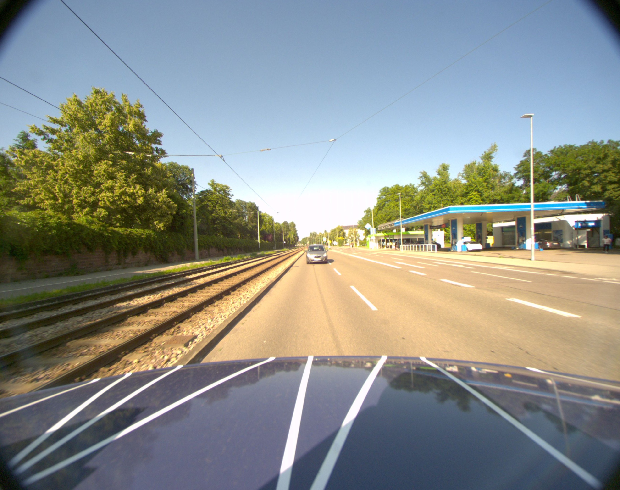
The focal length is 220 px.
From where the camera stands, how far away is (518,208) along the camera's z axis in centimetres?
2466

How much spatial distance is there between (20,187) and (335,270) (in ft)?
87.5

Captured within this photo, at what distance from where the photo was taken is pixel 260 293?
24.8ft

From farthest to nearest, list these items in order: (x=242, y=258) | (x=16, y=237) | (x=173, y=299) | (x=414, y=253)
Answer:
(x=414, y=253) → (x=242, y=258) → (x=16, y=237) → (x=173, y=299)

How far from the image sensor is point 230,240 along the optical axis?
36463mm

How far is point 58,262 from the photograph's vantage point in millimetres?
11894

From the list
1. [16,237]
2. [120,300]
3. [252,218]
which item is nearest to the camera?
[120,300]

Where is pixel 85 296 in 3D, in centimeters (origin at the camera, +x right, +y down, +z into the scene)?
(-825, 179, 795)

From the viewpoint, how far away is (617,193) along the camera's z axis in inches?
1056

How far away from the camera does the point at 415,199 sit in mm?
74391

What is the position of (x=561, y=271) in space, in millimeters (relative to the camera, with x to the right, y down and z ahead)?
(13357, 1294, 11604)

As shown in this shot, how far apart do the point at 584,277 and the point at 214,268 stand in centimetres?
2250

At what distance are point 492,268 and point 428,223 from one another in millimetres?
24532

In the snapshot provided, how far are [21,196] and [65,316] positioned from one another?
21400mm

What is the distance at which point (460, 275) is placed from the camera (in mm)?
10463

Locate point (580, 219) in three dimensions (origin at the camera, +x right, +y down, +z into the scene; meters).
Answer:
(34.56, -3.65, 27.92)

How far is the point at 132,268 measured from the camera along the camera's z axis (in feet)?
54.9

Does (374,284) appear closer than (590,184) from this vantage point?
Yes

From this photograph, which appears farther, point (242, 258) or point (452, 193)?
point (452, 193)

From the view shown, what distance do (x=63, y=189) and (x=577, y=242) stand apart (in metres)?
54.1

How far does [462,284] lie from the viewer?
8.30 m

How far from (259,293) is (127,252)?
47.8ft

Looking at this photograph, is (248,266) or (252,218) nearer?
(248,266)
